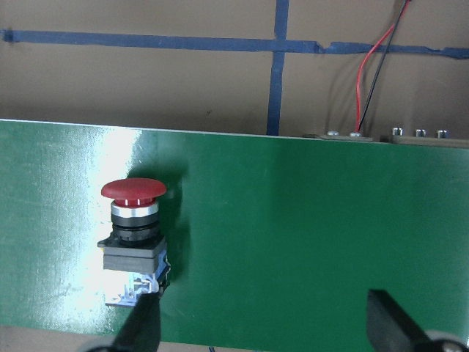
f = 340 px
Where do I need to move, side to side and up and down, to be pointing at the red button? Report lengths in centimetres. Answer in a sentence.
Aligning the claw with the red button in the gripper's frame takes 7.1 centimeters left and 4.3 centimeters up.
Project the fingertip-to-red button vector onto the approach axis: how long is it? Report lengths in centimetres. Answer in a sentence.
Along the tool axis, the red button sits beyond the tool tip by 4.6 centimeters.
